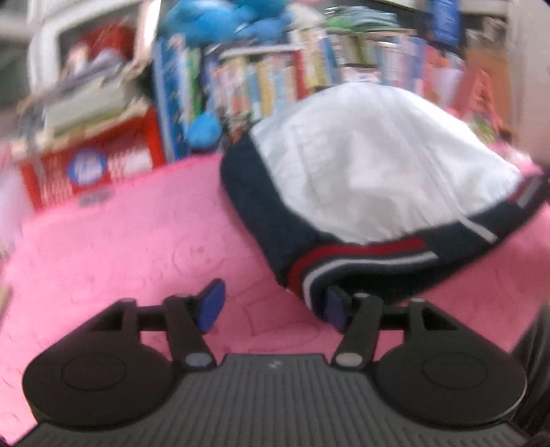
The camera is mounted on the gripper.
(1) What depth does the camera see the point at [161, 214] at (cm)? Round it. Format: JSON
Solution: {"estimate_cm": 35}
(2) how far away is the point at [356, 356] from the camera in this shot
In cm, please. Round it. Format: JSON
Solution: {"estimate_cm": 6}
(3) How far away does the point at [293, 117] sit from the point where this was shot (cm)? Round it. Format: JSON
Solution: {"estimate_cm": 33}
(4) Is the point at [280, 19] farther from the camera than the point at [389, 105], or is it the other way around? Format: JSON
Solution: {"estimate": "point at [280, 19]"}
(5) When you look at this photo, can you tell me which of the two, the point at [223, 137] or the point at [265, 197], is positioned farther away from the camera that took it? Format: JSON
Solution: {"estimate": "point at [223, 137]"}
